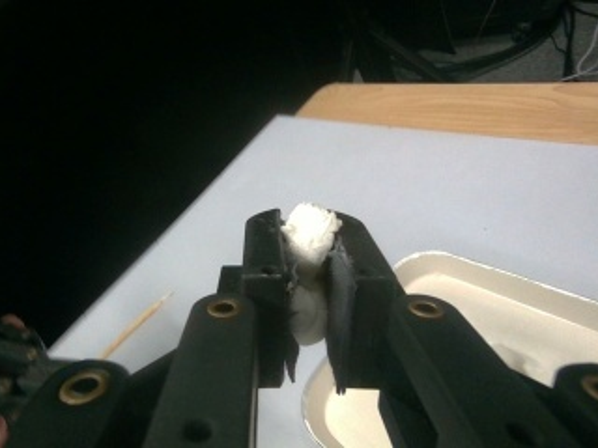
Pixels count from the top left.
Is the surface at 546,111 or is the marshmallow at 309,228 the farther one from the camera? The surface at 546,111
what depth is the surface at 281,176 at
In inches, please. Approximately 19.0 inches
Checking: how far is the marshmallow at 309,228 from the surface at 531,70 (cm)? Approximately 158.2 centimetres
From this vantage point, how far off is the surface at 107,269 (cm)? Approximately 87.3 centimetres
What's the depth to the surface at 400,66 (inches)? Approximately 52.5 inches
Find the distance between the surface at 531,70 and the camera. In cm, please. Approximately 140.1 centimetres
